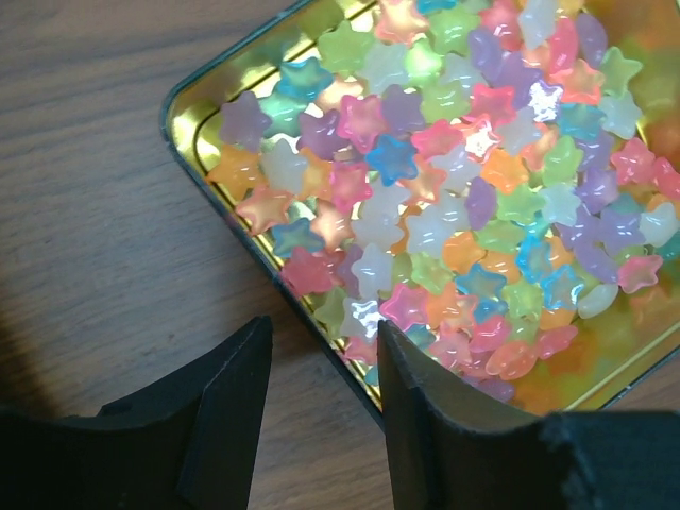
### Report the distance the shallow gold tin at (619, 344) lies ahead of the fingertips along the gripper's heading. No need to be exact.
14 millimetres.

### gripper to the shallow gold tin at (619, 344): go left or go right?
Right.

